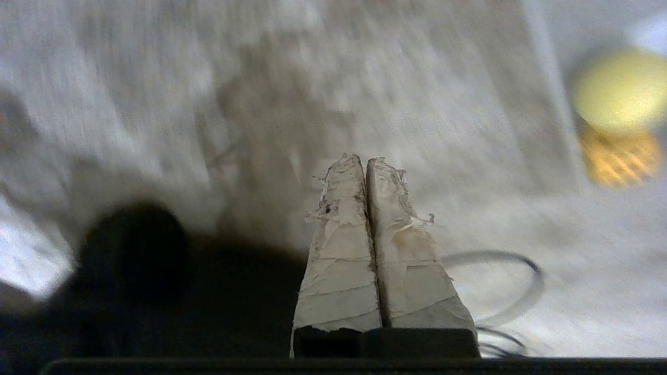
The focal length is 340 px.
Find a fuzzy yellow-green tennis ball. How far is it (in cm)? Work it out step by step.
Pixel: (619, 85)
Edges: (619, 50), (619, 135)
Size in pixels = 135 - 50 = 85 px
Real size: about 7.1 cm
Depth = focal length * real size / size in pixels = 340 * 7.1 / 85 = 28.4 cm
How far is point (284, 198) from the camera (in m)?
0.44
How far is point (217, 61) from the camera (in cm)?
31.8
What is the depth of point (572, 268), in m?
0.52
